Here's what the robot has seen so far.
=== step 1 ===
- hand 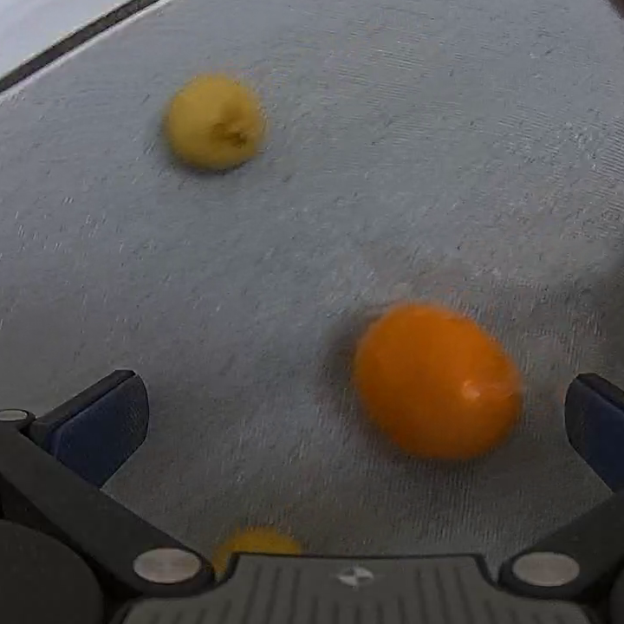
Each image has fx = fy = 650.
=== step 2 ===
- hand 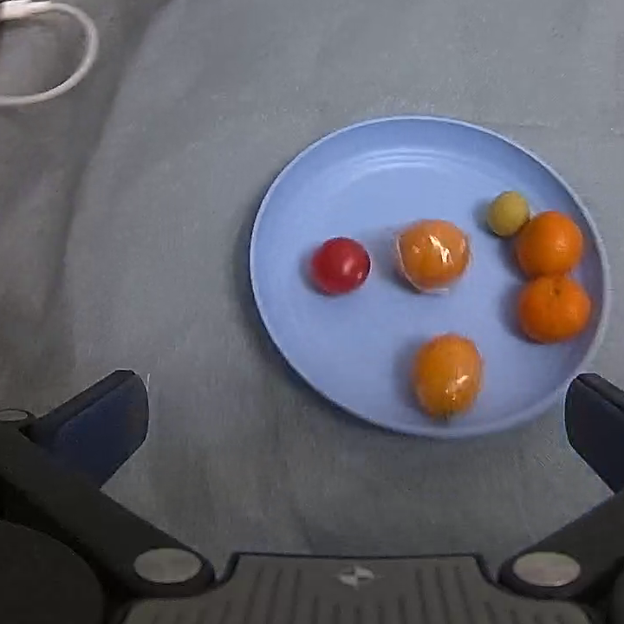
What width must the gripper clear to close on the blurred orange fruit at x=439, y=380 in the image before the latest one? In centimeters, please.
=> 4 cm.
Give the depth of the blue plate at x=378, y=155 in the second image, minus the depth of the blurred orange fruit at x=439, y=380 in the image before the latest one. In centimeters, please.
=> 26 cm.
